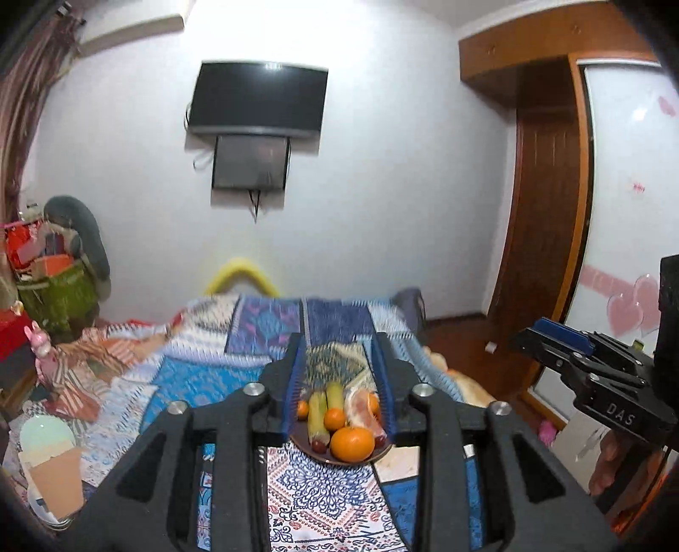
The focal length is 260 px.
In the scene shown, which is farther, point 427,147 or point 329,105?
point 427,147

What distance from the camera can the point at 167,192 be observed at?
3.774 feet

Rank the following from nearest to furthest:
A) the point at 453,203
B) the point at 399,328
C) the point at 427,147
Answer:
the point at 399,328
the point at 427,147
the point at 453,203

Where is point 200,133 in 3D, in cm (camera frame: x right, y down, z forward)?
(-75.3, -75.7, 111.5)

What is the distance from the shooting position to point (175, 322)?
2.454ft

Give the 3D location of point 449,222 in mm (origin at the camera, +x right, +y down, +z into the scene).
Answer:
(810, -381, 1806)

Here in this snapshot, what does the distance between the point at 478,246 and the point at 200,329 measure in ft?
6.91

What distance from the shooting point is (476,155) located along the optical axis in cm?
171.1

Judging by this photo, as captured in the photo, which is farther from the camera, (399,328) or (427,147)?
(427,147)

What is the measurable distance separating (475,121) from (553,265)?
4.180ft

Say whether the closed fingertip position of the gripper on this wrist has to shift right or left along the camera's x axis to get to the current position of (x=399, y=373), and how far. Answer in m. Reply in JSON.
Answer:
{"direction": "right", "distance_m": 0.022}

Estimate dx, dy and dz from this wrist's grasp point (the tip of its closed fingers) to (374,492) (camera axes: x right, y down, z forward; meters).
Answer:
(0.050, 0.285, 0.150)

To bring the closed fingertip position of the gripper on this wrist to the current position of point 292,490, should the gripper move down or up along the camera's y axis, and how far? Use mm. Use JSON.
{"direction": "down", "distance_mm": 278}

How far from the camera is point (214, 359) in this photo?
533 mm

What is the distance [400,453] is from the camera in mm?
361

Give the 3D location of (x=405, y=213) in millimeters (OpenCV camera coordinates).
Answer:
(433, -397, 1663)

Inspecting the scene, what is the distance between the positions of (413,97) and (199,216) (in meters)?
1.54

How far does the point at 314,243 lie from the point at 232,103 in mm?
935

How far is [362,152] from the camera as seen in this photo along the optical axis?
4.731 ft

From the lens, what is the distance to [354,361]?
0.62m

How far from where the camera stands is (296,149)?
1.32 metres

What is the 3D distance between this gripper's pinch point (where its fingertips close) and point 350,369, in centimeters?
49.7

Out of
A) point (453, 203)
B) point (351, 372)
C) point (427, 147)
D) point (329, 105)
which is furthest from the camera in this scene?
point (453, 203)

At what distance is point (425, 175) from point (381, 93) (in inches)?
24.75

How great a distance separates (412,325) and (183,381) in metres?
1.42

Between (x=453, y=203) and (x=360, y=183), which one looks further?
(x=453, y=203)

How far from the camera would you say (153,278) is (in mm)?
1249
